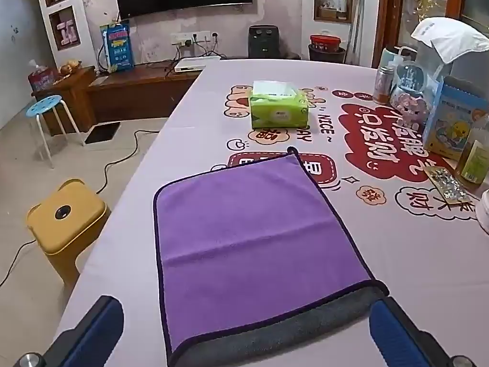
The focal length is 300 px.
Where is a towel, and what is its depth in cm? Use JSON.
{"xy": [245, 237], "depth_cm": 44.9}
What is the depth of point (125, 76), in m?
2.103
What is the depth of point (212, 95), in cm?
81.4
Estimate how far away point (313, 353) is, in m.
0.325
